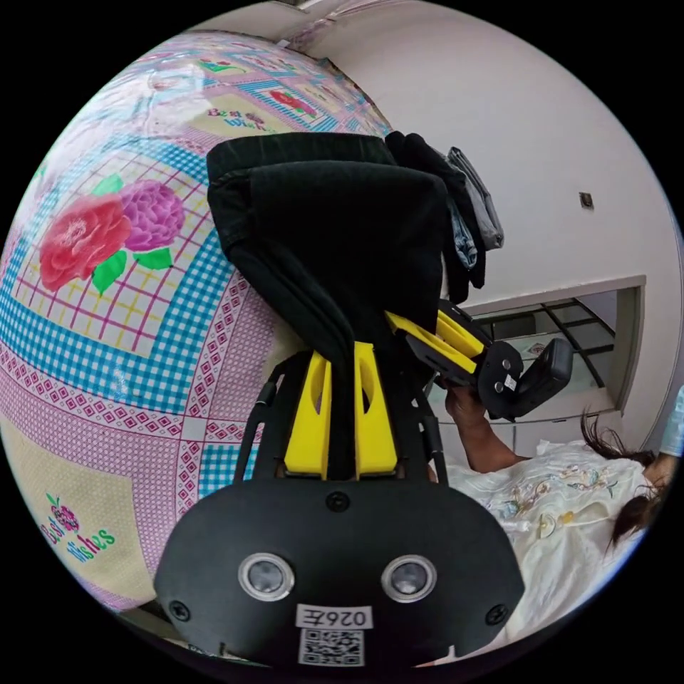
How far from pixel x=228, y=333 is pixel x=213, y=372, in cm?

3.4 cm

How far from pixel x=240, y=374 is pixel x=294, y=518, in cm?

13.5 cm

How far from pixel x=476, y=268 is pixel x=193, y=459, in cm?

67.7 cm

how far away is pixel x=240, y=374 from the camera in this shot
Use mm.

151 mm

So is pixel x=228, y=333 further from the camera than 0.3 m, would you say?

nope

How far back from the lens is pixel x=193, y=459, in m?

0.113 m

